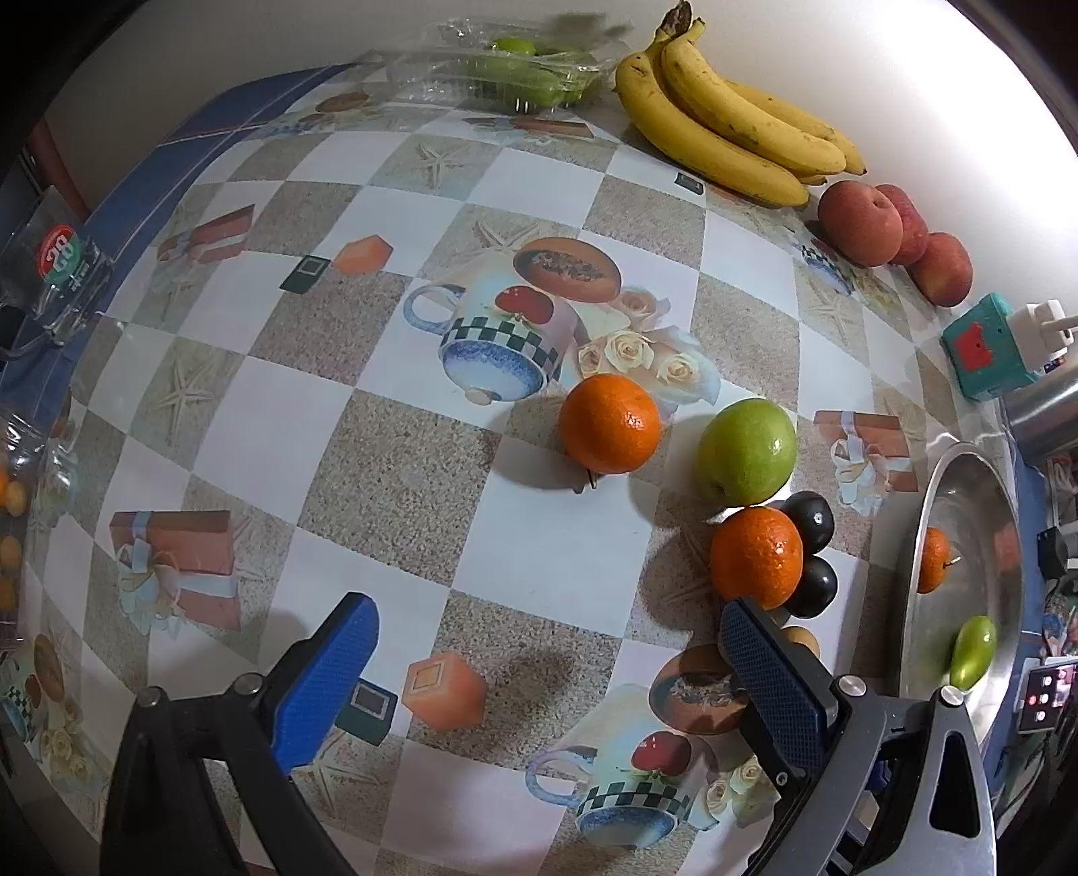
<question>Does moving the green apple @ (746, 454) to the image centre require decreasing its x-coordinate?</question>
<answer>Yes.</answer>
<question>Taking x to grow rightward, would the offset dx = x_centre - x_object for the green apple be positive or negative?</question>
<answer>Negative.</answer>
